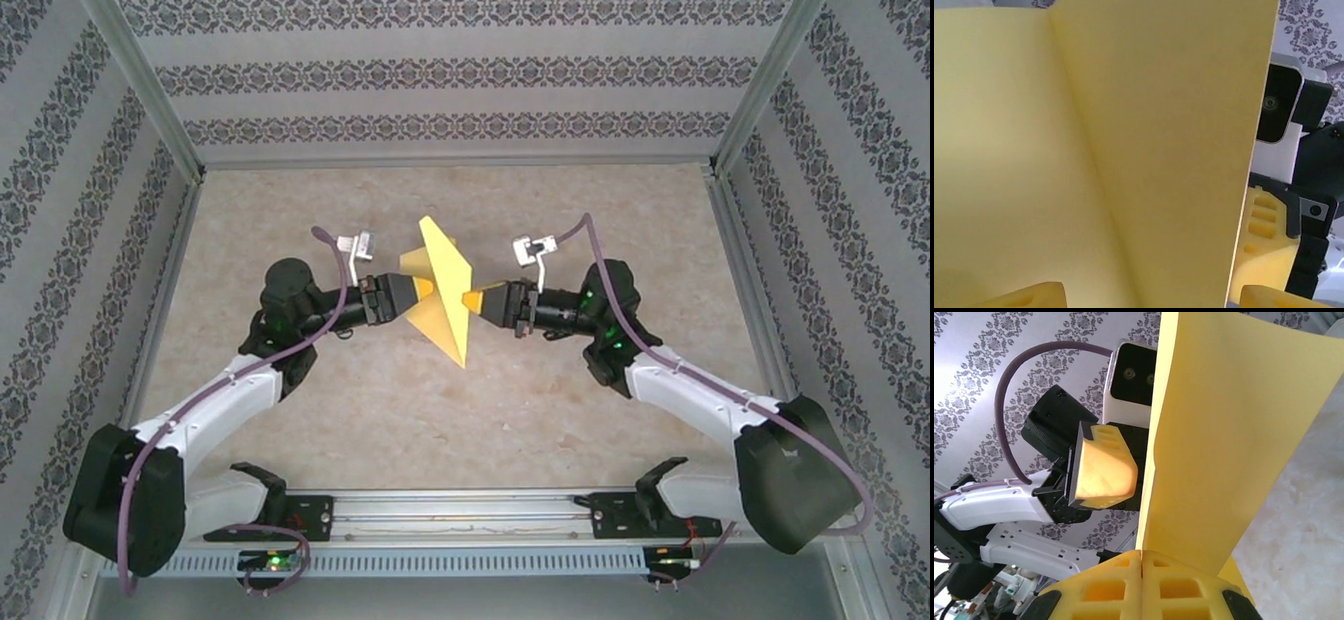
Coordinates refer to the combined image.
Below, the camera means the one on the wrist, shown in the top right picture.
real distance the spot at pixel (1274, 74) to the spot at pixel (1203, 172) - 10.1 cm
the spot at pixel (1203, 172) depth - 11.0 cm
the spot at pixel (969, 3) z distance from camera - 61.5 cm
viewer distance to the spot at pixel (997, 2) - 77.2 cm
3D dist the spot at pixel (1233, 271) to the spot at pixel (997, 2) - 79.2 cm
